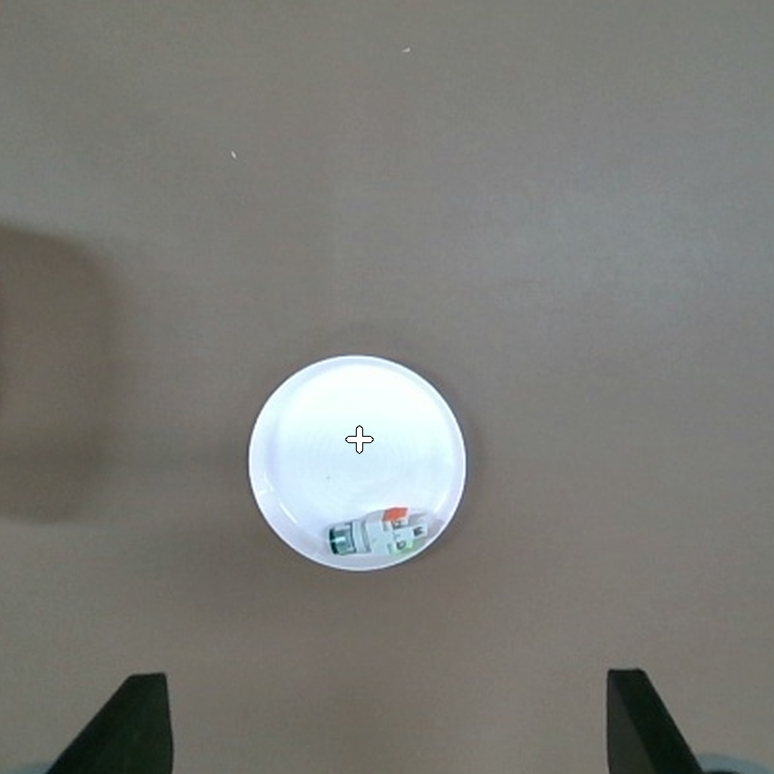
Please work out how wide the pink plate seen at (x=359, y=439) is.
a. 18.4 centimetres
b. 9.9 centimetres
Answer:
a
